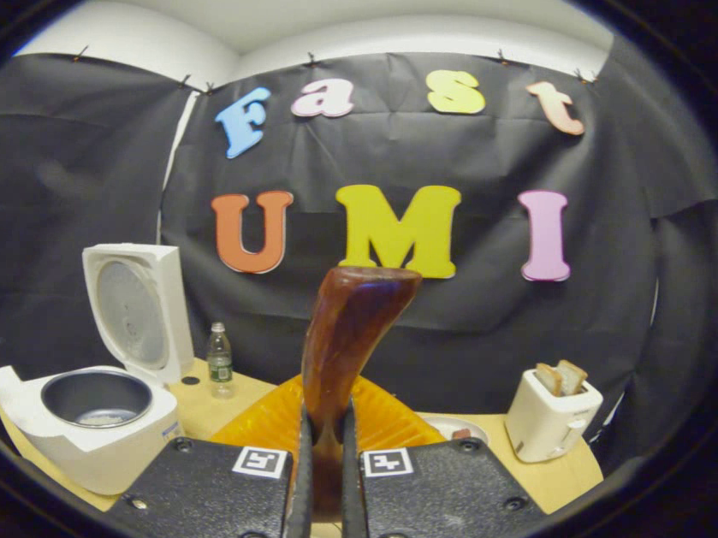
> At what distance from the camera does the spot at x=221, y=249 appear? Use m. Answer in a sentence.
In camera coordinates, the spot at x=221, y=249 has a depth of 0.835 m.
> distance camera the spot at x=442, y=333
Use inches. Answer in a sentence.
The estimated depth of the spot at x=442, y=333 from the camera is 29.1 in.
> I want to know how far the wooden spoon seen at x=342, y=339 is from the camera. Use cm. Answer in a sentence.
The range from the camera to the wooden spoon seen at x=342, y=339 is 8.1 cm.
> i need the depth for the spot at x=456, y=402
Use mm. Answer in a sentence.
From the viewpoint of this photo, the spot at x=456, y=402 is 714 mm away.
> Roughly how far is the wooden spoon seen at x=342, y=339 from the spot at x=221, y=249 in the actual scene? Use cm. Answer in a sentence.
The segment joining the wooden spoon seen at x=342, y=339 and the spot at x=221, y=249 has a length of 88.7 cm.
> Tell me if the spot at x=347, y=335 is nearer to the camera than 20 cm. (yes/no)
Yes.
